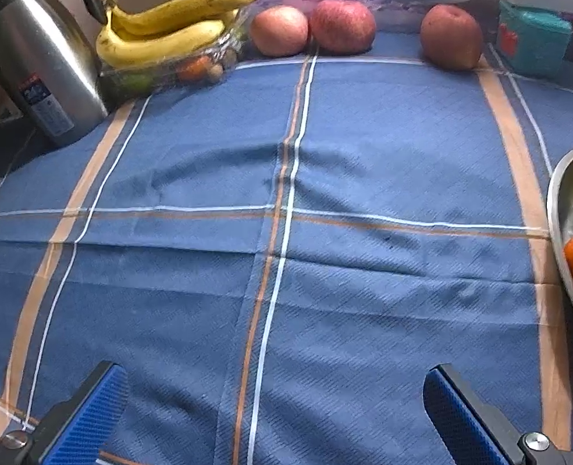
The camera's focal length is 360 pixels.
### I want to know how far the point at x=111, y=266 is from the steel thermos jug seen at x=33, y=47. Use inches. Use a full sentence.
The direct distance between the point at x=111, y=266 and the steel thermos jug seen at x=33, y=47 works out to 11.7 in.

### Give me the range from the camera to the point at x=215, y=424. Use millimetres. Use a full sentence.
Seen from the camera, the point at x=215, y=424 lies at a depth of 203 mm.

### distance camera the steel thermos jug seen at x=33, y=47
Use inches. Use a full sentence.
From the lens, the steel thermos jug seen at x=33, y=47 is about 12.0 in away.

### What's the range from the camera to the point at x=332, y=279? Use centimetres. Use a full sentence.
The distance from the camera to the point at x=332, y=279 is 24.7 cm.

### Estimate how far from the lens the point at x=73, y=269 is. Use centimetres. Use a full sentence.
Seen from the camera, the point at x=73, y=269 lies at a depth of 29.1 cm.

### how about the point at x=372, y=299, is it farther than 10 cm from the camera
Yep.

